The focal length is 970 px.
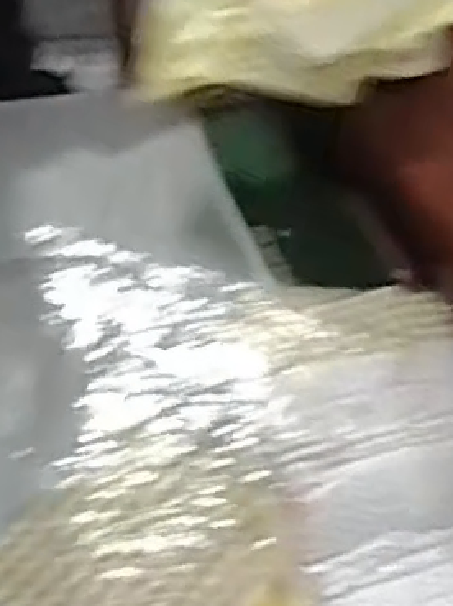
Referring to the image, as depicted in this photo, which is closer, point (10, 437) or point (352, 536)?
point (352, 536)

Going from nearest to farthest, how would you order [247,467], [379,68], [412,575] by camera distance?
[412,575] < [247,467] < [379,68]

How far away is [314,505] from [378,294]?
21.7 centimetres

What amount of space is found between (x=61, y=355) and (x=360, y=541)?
0.277 meters

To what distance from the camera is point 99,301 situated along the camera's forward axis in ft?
2.548

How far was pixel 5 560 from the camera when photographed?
0.601 m

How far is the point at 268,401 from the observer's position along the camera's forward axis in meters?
0.672

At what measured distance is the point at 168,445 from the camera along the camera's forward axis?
0.654 metres

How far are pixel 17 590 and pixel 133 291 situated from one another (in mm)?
275

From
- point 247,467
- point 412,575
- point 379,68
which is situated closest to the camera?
point 412,575

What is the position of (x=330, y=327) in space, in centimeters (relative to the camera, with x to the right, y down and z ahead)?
(7.9, 1.9, 73.1)

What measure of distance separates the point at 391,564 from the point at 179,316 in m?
0.274

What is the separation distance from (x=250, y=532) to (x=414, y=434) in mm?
131

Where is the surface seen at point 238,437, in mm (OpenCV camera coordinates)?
(9, 92, 651)

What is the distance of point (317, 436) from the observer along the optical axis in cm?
64.5

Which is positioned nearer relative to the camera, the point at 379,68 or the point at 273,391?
the point at 273,391

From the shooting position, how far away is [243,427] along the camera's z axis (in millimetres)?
655

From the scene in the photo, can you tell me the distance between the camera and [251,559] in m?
0.587

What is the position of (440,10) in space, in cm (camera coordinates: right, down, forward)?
(17.5, -23.7, 79.5)

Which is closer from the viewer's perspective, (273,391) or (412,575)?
(412,575)

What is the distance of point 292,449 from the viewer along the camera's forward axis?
63.8 cm

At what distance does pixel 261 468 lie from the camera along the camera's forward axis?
0.631 m

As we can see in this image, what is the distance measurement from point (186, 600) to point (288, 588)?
0.201 feet
